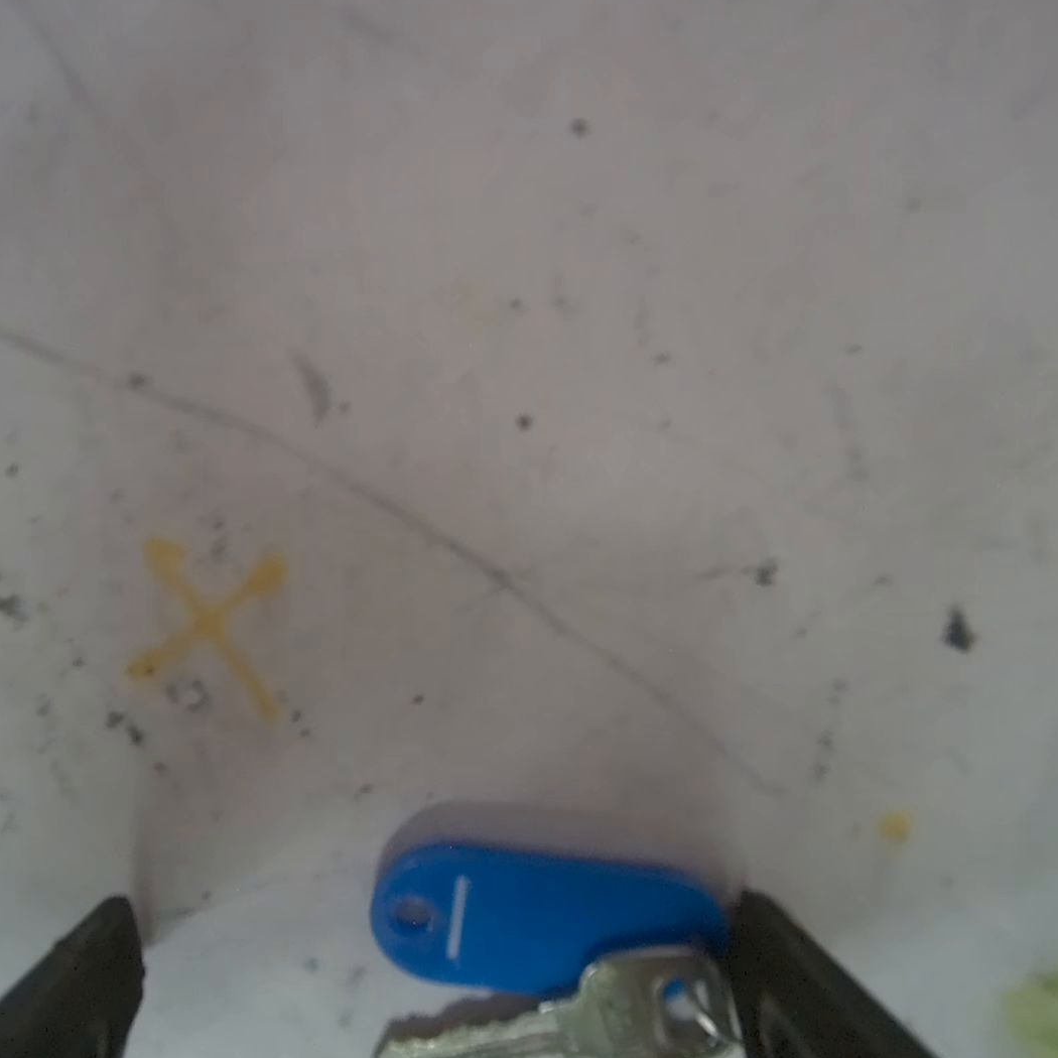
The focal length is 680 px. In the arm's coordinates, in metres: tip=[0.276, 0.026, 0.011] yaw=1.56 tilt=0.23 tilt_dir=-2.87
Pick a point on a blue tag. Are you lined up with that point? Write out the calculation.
Blue tag: at (481, 917)
Where the gripper would land: (423, 931)
Error right in the image: about 0.008 m
Error up in the image: about 0.002 m
Image right, in the arm's axes = (cos(yaw), sin(yaw)) = (cos(1.56), sin(1.56)) = (0.011, 1.000)
Image up, in the arm's axes = (-sin(yaw), cos(yaw)) = (-1.000, 0.011)
Move = error right * image right + error up * image up = 0.008 * (0.011, 1.000) + 0.002 * (-1.000, 0.011) = (-0.002, 0.008) m
New position = tip + move = (0.276, 0.026) + (-0.002, 0.008) = (0.274, 0.034) m
Length of the move = sqrt((-0.002)^2 + 0.008^2) = 0.008 m
Lined up (within 0.02 m)? 0.008 < 0.02, so yes
